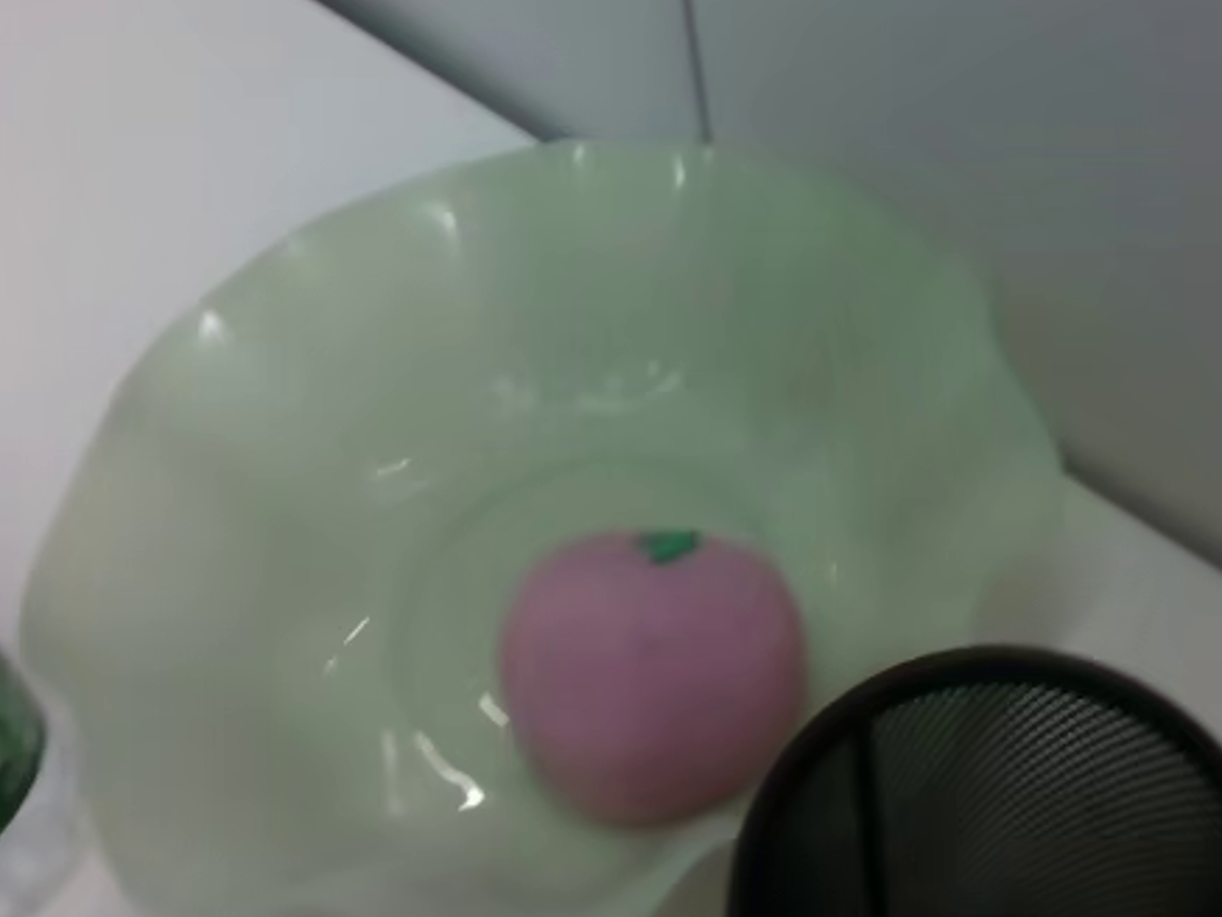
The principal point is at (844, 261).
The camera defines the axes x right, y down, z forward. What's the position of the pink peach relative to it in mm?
[-38, 82, 338]
